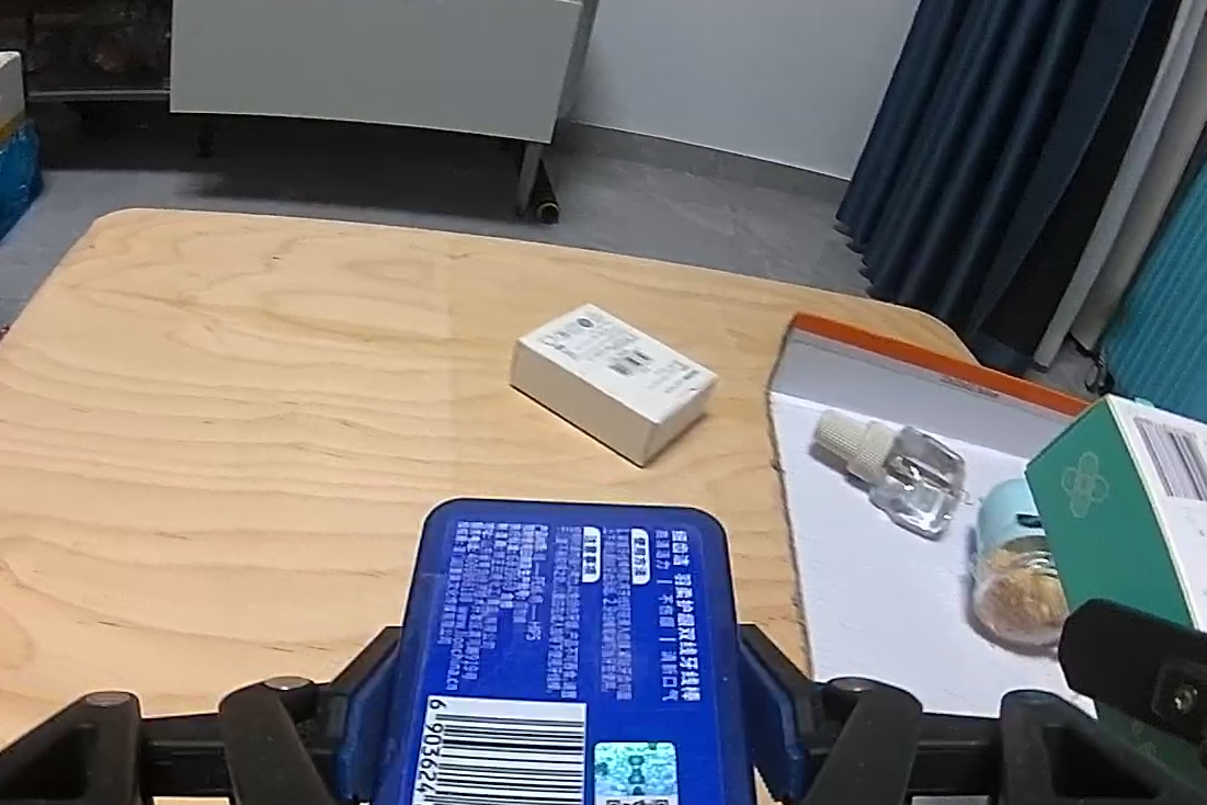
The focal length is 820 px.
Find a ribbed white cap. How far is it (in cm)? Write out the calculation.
Pixel: (855, 443)
Endpoints: (816, 432), (887, 456)
Apparent span = √((887 − 816)² + (456 − 432)²) = 75 px
Real span ≈ 3.6 cm
Depth = focal length × real span ÷ apparent span = 820 × 3.6 ÷ 75 = 39.4 cm
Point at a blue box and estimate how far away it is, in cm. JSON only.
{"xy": [571, 676], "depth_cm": 13.0}
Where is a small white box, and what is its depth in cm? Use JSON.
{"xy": [615, 382], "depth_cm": 35.9}
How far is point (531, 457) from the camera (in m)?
0.349
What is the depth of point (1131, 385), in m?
1.341
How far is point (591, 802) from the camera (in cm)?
11.3
